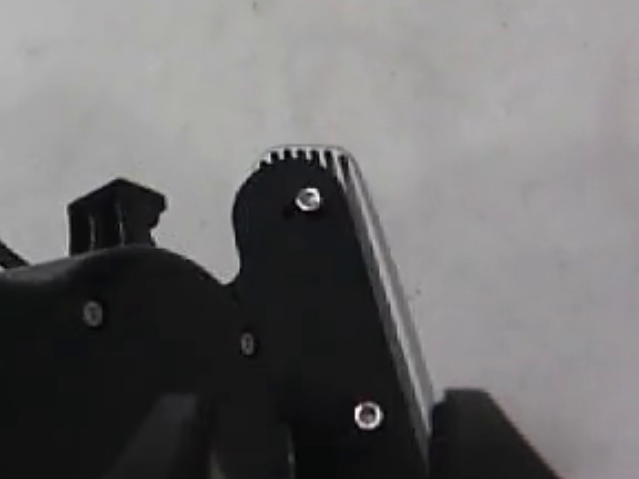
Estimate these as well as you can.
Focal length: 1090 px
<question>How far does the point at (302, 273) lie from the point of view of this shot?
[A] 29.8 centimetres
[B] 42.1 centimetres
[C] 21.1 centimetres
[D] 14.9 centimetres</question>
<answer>C</answer>
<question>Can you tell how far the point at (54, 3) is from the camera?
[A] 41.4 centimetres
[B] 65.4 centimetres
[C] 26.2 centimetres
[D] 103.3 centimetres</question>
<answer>A</answer>
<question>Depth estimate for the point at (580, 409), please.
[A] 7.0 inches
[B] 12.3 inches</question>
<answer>B</answer>
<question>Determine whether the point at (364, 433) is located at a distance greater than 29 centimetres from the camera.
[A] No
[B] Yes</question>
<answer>A</answer>
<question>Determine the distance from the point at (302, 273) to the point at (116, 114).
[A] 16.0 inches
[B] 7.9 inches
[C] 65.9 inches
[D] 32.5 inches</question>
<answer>B</answer>
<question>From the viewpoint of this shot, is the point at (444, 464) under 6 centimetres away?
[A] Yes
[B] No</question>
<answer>B</answer>
